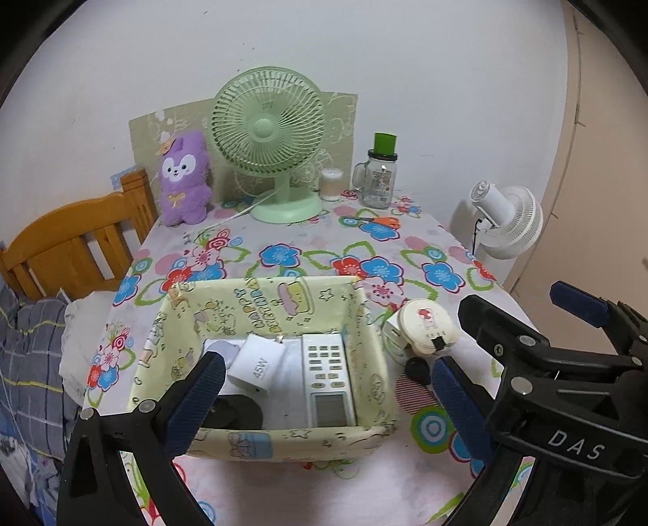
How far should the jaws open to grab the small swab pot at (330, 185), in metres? 0.065 m
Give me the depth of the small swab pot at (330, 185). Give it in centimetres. 58.7 cm
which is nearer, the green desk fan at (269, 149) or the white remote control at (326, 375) the white remote control
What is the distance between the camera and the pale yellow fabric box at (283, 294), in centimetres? 24.2 cm
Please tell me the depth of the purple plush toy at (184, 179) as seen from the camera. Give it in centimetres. 45.2 cm
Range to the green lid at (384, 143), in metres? 0.488 m
